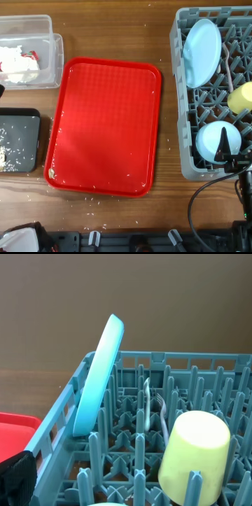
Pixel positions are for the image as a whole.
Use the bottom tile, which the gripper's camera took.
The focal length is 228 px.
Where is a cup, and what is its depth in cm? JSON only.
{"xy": [195, 453], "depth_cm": 21.7}
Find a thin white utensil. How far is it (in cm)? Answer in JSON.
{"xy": [147, 394], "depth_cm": 43.9}
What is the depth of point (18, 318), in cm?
57.7
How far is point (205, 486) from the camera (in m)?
0.229
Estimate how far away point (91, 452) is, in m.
0.262
